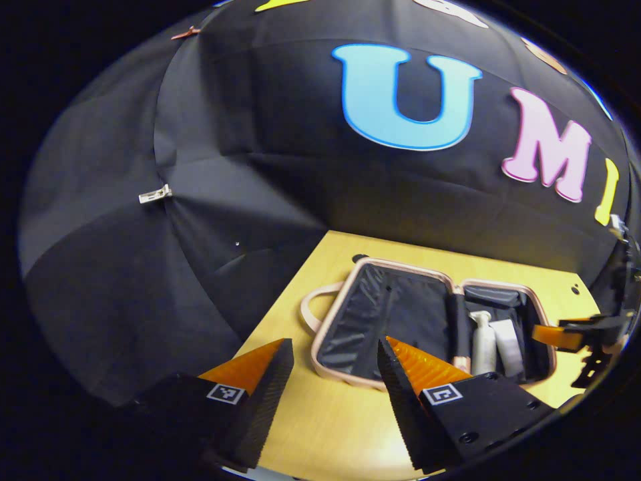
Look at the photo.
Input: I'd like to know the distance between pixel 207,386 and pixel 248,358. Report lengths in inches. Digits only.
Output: 1.7
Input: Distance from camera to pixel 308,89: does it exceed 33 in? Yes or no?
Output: No
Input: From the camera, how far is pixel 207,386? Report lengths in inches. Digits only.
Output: 2.5
